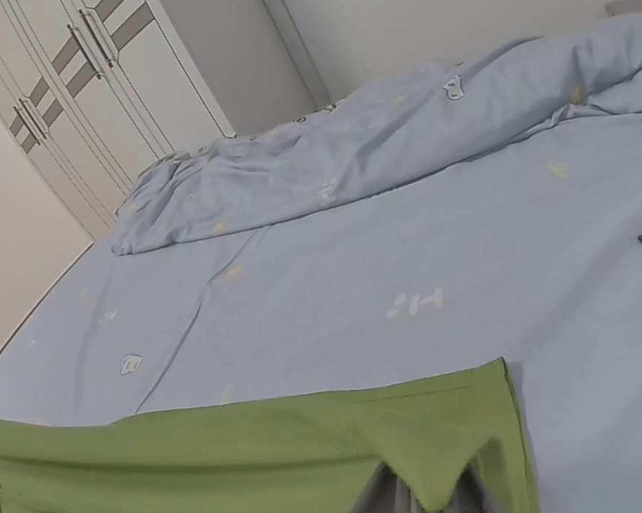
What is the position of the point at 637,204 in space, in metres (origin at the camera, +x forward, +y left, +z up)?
(0.264, -0.280, 0.050)

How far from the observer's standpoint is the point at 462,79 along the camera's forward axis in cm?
51.5

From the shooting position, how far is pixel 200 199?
0.80 meters

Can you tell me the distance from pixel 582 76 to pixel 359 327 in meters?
0.44

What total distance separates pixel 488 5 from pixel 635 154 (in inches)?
42.79

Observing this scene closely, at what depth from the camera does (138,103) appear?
53.53 inches

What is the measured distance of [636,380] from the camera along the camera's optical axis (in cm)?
17.1

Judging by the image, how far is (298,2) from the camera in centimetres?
135.9

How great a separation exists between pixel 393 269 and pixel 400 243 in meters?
0.04

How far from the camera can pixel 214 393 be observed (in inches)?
14.68

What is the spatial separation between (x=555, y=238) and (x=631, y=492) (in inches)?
8.63

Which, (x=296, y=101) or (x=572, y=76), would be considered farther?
(x=296, y=101)

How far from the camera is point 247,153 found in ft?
2.70

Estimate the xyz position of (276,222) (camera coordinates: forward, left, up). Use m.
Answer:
(0.616, 0.072, 0.053)

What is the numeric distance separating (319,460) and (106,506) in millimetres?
203

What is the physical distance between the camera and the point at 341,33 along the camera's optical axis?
1.38 m

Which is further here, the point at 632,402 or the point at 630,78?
the point at 630,78

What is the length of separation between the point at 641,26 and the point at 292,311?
605 millimetres

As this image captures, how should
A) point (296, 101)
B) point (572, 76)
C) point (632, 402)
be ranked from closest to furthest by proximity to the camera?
point (632, 402) → point (572, 76) → point (296, 101)

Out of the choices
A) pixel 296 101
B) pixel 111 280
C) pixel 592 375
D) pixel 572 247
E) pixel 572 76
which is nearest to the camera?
pixel 592 375

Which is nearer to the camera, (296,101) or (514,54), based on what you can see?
(514,54)

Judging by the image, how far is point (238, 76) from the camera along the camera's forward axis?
4.225ft

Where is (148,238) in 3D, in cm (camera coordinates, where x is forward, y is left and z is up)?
(85.8, 39.0, 4.0)
